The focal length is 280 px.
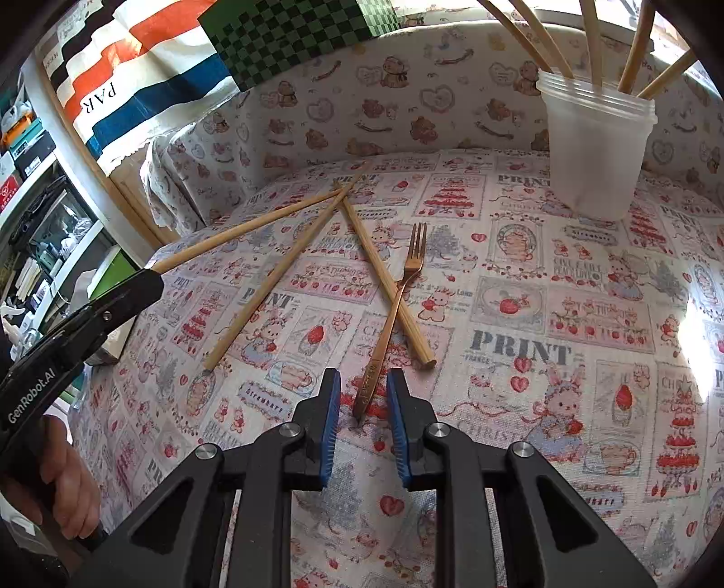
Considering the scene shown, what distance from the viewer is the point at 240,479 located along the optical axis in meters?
0.063

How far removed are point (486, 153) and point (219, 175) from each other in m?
0.421

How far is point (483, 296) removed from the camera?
146 millimetres

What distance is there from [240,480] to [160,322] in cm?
27.0

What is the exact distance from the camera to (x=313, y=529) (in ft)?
0.318

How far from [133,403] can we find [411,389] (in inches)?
10.01

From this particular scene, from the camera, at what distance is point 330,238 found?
224 mm

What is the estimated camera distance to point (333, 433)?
0.286ft

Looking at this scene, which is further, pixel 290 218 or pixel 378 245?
pixel 290 218

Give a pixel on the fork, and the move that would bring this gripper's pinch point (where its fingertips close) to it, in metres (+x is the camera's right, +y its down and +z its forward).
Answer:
(392,312), offset (0.016, -0.033, 0.023)

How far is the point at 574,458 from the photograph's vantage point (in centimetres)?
8.0

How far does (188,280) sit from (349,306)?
0.772 feet

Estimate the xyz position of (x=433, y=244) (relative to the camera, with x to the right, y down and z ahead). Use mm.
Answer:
(49, -42, 183)

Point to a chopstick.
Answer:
(245, 227)

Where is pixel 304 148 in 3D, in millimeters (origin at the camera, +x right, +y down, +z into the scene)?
(-75, -206, 317)

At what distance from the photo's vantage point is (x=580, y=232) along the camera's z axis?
146 millimetres

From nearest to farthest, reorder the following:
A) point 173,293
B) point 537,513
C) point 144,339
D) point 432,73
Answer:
point 537,513, point 432,73, point 144,339, point 173,293

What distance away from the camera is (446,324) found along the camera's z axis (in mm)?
143

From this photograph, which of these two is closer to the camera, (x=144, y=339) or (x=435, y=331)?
(x=435, y=331)
